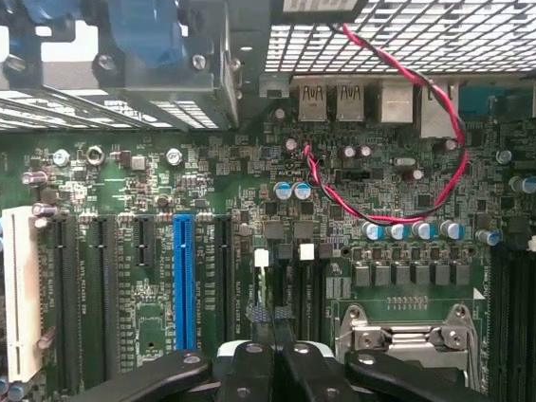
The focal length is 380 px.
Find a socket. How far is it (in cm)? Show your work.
Position in the image: (414, 341)
Endpoints: (344, 319), (478, 349)
Apparent size = sqrt((478 - 344)^2 + (349 - 319)^2) = 137 px
Real size: about 7.1 cm
Distance from the camera = focal length * real size / apparent size = 380 * 7.1 / 137 = 19.7 cm
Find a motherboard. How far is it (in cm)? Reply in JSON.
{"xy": [233, 184], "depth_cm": 19.1}
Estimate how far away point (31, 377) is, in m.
0.20
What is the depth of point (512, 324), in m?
0.19
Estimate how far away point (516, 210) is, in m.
0.19
